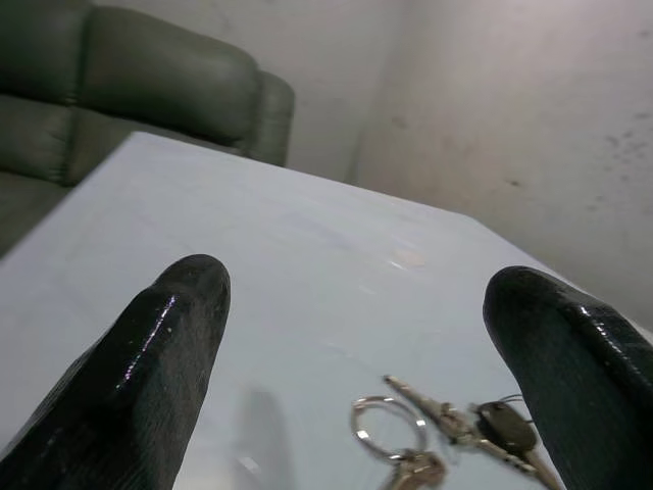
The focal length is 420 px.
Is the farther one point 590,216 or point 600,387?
point 590,216

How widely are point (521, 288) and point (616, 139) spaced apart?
36.69 inches

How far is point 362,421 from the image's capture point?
8.98 inches

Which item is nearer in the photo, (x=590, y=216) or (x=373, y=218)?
(x=373, y=218)

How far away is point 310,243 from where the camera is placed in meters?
0.469

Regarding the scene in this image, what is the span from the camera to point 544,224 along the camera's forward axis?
2.970 ft

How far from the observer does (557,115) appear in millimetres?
912

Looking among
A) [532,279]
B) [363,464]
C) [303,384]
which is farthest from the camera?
[303,384]

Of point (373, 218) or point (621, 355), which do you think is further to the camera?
point (373, 218)

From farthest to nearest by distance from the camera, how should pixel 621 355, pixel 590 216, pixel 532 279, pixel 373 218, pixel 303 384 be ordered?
pixel 590 216, pixel 373 218, pixel 303 384, pixel 532 279, pixel 621 355

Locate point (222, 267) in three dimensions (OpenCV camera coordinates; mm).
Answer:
(-26, 5, 100)

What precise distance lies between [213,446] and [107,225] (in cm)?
24.1

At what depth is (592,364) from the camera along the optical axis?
6.6 centimetres

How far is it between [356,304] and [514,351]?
273 millimetres

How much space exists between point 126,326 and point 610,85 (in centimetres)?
103.8

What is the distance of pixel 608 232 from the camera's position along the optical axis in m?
0.818

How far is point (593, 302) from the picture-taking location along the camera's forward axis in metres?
0.076

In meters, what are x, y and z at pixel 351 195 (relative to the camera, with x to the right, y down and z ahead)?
(0.040, -0.098, 0.796)

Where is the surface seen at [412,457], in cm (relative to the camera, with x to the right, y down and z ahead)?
(4.3, 11.0, 21.5)

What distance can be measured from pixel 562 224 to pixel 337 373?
79.7 centimetres

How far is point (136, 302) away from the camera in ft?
0.240

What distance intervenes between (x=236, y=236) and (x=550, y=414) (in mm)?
369

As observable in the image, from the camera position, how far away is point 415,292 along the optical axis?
433 millimetres
